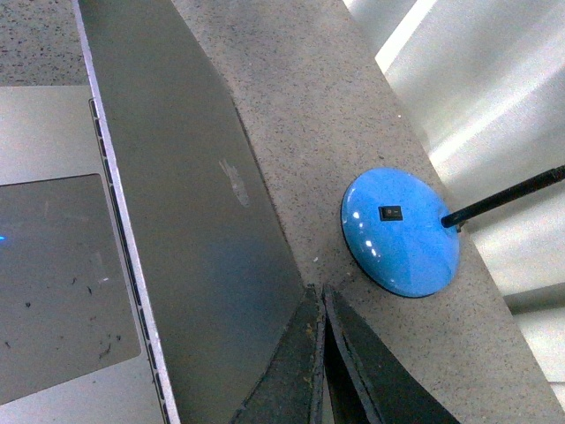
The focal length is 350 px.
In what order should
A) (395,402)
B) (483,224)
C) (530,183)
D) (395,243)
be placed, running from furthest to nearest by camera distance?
(483,224) > (395,243) > (530,183) > (395,402)

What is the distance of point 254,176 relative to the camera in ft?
0.99

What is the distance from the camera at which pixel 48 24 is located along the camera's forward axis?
0.31 meters

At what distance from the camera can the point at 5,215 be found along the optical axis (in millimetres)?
232

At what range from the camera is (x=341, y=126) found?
1.326 feet

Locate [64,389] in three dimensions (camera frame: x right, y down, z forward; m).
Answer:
(-0.130, 0.103, 0.207)

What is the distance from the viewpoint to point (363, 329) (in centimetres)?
7.9

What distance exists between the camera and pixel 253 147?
0.34 meters

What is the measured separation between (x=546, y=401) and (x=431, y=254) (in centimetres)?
19.0

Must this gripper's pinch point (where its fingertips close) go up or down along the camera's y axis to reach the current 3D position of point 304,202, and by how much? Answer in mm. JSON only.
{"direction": "up", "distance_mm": 35}

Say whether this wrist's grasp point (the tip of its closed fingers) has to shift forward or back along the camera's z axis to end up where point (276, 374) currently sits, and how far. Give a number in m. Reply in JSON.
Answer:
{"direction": "back", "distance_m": 0.035}

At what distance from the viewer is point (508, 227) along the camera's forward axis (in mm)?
379

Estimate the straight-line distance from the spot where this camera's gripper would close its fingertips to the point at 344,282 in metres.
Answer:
0.23

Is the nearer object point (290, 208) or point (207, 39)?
point (290, 208)

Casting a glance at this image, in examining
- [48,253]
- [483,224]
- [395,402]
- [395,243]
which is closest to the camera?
[395,402]

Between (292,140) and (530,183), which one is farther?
(292,140)

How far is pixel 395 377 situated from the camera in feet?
0.21

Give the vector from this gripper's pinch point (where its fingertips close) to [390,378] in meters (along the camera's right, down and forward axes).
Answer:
(0.012, 0.008, -0.035)

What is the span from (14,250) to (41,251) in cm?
1.5

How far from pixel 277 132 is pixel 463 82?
10.54 inches

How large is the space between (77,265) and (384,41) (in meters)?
0.45

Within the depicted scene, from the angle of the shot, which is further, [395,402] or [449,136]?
[449,136]

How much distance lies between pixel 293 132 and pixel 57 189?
0.22 meters

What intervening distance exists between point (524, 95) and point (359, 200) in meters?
0.18

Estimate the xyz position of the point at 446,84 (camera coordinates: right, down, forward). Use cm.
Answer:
(21.5, -17.4, 46.0)

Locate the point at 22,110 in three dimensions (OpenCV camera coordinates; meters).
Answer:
(-0.200, -0.081, 0.267)

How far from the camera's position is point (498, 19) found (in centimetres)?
37.8
